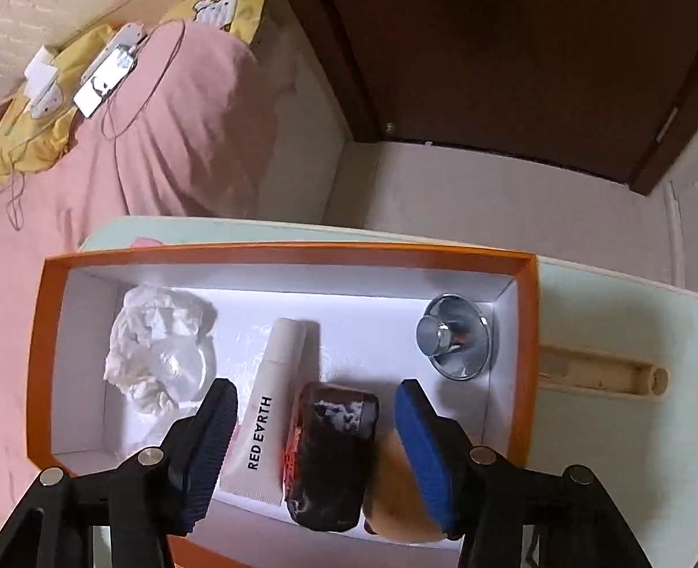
Guess how far the spot at pixel x=199, y=231 is from the lens. (Unit: millimeters)

Maybe 206 mm.

Guess how far the spot at pixel x=592, y=174 is from the lens. (Unit: millimeters)

Maybe 712 mm.

Guess how far the spot at pixel x=268, y=467 is from the lens. (Unit: millimeters)

Maybe 128 mm.

